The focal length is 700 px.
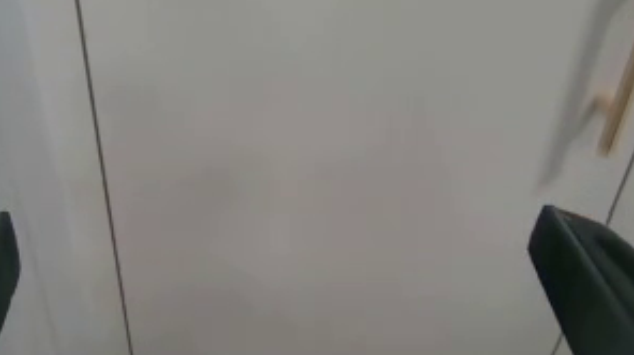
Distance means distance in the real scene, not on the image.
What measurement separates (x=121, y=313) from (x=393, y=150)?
0.851 ft

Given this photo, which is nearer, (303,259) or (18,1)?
(18,1)

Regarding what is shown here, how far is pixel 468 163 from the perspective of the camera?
0.528m

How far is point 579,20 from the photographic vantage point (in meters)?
0.478

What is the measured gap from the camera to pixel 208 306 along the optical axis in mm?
575

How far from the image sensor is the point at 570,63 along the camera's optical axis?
0.495 metres

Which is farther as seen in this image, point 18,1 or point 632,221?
point 632,221

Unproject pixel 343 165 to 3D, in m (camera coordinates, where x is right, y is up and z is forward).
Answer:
(0.017, 0.007, 0.513)

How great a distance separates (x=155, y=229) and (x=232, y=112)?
0.115 m

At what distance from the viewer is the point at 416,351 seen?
63.9 cm

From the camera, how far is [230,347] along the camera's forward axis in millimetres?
605

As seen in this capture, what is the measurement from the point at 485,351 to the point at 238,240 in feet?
0.873

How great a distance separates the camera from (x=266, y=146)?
495mm

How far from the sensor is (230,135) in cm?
48.5

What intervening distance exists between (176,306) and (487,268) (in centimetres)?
25.9

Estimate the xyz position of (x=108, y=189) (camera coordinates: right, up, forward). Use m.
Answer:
(-0.152, -0.008, 0.494)

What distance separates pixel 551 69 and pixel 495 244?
0.151 meters

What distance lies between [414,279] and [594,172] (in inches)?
6.13

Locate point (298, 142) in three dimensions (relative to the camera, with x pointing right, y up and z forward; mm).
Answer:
(-14, 24, 497)

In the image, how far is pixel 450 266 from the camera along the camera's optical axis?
583mm
